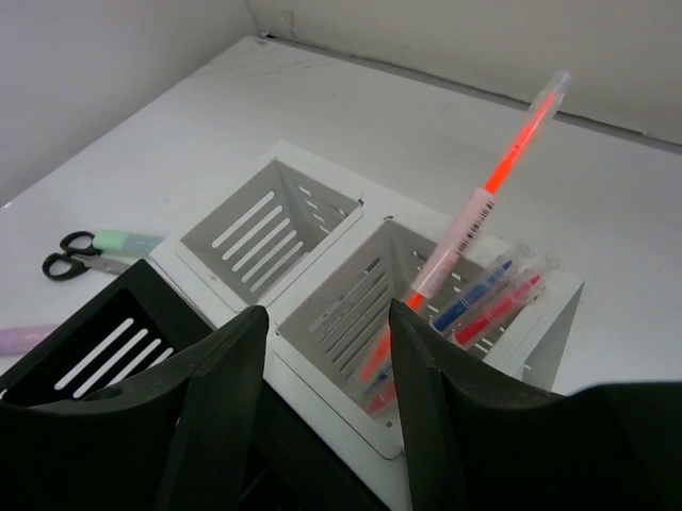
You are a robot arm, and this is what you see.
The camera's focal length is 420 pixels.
Depth reading at the spot at pixel (371, 66)?
1) 0.96 m
2) 0.54 m
3) 0.31 m
4) 0.17 m

2

how much further back is the spot at pixel (81, 42) compared to the spot at pixel (418, 374)
1) 0.50 m
2) 0.33 m

1

Please compute the straight-line distance between the spot at pixel (355, 27) and the spot at pixel (371, 66).
1) 0.12 m
2) 0.03 m
3) 0.02 m
4) 0.06 m

4

